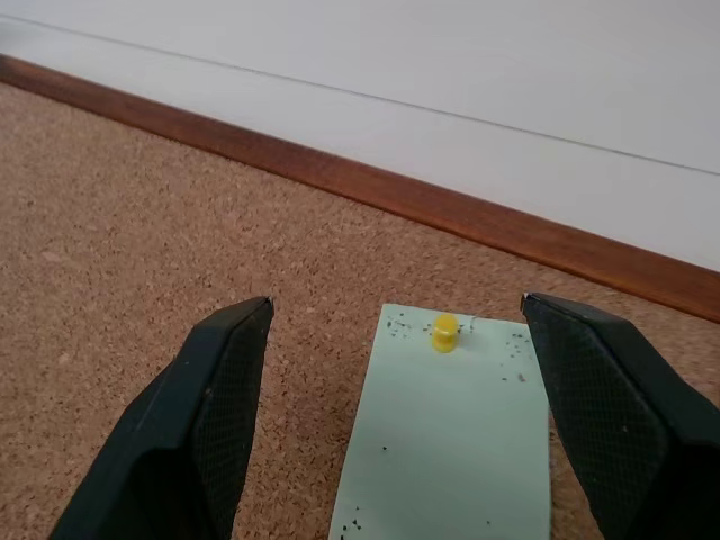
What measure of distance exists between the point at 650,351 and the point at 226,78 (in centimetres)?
24.4

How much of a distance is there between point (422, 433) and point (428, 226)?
0.072 metres

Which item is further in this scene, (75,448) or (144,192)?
(144,192)

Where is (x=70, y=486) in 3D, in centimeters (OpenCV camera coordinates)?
(-7.5, 5.8, 11.7)

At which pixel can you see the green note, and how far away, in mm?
(457, 450), 114 mm

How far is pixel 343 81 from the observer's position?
0.235 metres

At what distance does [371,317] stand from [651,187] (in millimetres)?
130

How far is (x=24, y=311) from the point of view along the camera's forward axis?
0.150 m

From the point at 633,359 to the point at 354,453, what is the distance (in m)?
0.072

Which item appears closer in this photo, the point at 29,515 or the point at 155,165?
the point at 29,515

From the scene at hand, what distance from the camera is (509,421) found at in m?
0.117

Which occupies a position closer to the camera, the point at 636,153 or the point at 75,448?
the point at 75,448

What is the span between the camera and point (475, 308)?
0.451ft

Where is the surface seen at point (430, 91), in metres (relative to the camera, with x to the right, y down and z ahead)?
(0.040, -0.091, 0.224)

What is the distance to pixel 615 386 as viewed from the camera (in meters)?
0.068

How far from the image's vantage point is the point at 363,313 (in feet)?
0.458

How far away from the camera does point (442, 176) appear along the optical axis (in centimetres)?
18.9

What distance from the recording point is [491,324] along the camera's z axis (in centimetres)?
13.3
